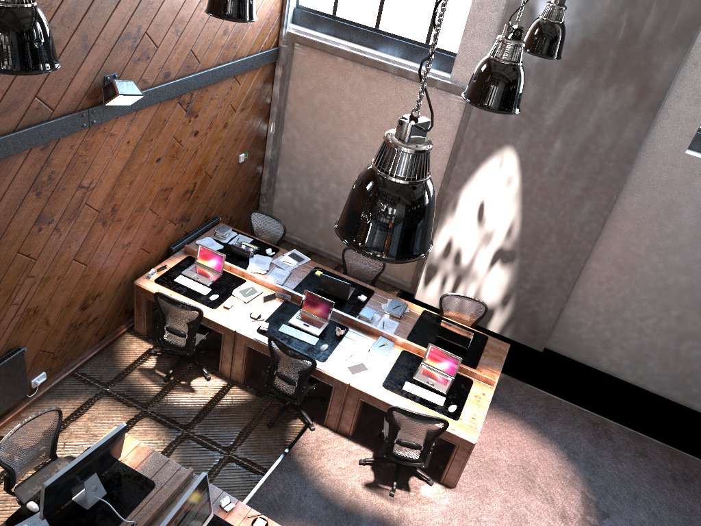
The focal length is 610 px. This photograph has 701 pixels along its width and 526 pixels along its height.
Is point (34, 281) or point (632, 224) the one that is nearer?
point (34, 281)

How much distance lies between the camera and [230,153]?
26.3 ft

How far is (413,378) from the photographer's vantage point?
6445mm

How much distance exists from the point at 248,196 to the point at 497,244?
145 inches

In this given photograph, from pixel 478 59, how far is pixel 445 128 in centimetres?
94

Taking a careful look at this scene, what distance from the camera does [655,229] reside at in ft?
23.8

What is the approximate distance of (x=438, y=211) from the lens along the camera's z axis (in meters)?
8.25

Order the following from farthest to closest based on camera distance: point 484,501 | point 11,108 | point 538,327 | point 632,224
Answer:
point 538,327 → point 632,224 → point 484,501 → point 11,108

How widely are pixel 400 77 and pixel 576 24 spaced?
2.19m

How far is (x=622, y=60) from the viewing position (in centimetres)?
631

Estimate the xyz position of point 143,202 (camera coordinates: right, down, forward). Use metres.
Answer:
(-2.28, -0.67, 6.68)

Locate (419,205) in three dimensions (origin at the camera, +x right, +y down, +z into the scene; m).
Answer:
(0.28, -0.24, 2.51)

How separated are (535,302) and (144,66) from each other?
5.46 metres

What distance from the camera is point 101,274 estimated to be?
255 inches

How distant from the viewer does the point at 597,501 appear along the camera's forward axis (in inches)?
256

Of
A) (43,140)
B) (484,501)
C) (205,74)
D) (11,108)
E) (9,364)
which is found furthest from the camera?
(205,74)

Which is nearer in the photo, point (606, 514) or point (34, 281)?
point (34, 281)

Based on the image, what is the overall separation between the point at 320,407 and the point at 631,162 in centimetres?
441

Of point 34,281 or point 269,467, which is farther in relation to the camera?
point 269,467

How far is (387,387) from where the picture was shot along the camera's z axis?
6267 mm

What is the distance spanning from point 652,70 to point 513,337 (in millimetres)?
3773

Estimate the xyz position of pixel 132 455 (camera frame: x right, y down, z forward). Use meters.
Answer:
(-1.82, 1.60, 5.06)

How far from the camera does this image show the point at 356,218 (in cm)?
257
